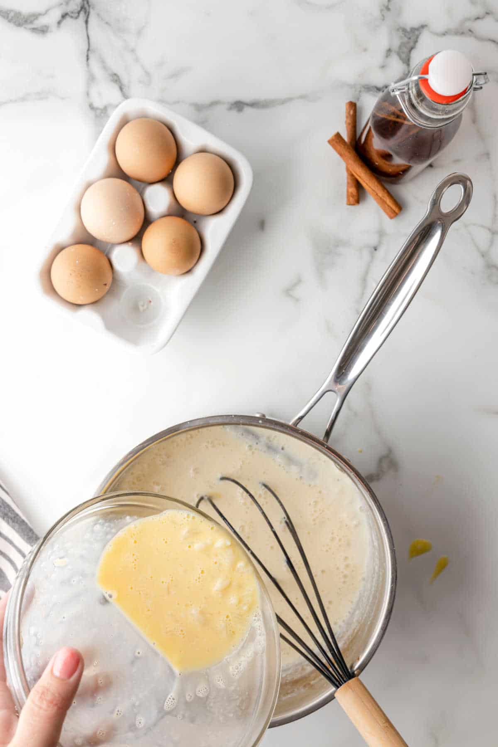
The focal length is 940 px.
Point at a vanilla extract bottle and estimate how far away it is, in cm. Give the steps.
Location: (419, 116)
Endpoints: (372, 170), (467, 58)
Apparent size = sqrt((467 - 372)^2 + (170 - 58)^2) = 147 px
Actual size ≈ 9.5 cm
Distance from the camera = focal length * actual size / apparent size = 940 * 9.5 / 147 = 60.7 cm
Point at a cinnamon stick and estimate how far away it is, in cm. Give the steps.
Location: (352, 142)
Endpoints: (350, 101), (352, 204)
Apparent size = sqrt((352 - 350)^2 + (204 - 101)^2) = 103 px
Actual size ≈ 7.3 cm
Distance from the camera = focal length * actual size / apparent size = 940 * 7.3 / 103 = 66.6 cm
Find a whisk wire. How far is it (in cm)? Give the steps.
Location: (337, 657)
Endpoints: (234, 478), (341, 684)
Apparent size = sqrt((341 - 234)^2 + (684 - 478)^2) = 232 px
Actual size ≈ 14.9 cm
Distance from the camera = focal length * actual size / apparent size = 940 * 14.9 / 232 = 60.4 cm
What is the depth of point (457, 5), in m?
0.674
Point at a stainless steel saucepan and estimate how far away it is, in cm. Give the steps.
Location: (342, 382)
Endpoints: (278, 722), (446, 177)
Apparent size = sqrt((446 - 278)^2 + (722 - 177)^2) = 570 px
Actual size ≈ 37.2 cm
Distance from the camera = focal length * actual size / apparent size = 940 * 37.2 / 570 = 61.3 cm
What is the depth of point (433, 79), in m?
0.566
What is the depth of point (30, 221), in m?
0.674
